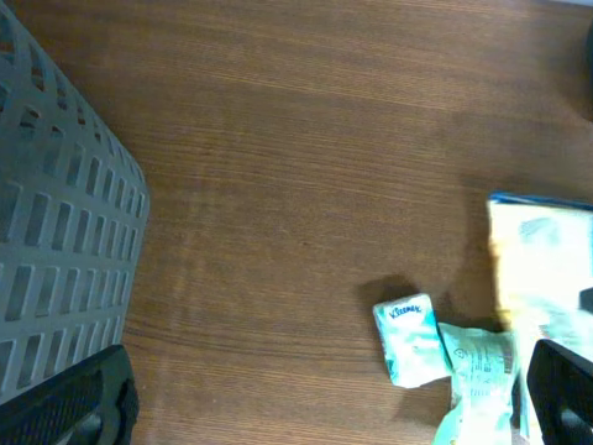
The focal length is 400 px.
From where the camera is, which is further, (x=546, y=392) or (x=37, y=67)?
(x=37, y=67)

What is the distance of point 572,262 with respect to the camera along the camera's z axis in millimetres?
354

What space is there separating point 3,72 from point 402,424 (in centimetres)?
38.3

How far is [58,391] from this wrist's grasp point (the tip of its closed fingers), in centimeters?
5.5

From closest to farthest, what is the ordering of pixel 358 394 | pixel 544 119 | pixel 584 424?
pixel 584 424, pixel 358 394, pixel 544 119

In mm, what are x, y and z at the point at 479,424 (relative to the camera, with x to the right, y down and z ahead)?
(156, 172, 325)

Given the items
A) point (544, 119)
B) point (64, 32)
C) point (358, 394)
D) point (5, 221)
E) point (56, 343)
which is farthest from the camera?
point (64, 32)

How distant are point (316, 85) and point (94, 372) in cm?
38.8

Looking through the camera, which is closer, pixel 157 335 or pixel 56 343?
pixel 56 343

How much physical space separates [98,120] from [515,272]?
0.37 m

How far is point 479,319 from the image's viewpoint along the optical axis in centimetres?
37.8

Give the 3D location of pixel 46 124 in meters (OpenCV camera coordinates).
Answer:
(-0.125, -0.049, 0.213)

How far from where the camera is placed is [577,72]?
1.367 feet

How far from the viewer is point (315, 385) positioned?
0.38 meters

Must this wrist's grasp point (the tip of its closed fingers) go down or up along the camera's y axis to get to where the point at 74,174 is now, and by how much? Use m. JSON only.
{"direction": "up", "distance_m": 0.062}

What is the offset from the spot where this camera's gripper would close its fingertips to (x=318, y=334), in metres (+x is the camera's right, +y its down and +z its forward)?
(0.013, 0.073, 0.288)

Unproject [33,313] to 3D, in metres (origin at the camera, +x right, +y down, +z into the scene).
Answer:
(-0.141, 0.049, 0.229)

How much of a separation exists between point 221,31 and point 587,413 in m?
0.47

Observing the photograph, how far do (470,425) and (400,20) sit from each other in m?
0.41

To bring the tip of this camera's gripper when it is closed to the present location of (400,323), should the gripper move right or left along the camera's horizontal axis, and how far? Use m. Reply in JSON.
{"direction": "right", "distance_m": 0.086}

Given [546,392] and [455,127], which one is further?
[455,127]

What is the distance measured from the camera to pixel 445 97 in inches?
16.48

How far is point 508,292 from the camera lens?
361 millimetres

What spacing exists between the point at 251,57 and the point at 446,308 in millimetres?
330

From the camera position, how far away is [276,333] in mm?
385

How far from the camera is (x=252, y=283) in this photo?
0.40 m

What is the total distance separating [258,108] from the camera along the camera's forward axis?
426 millimetres
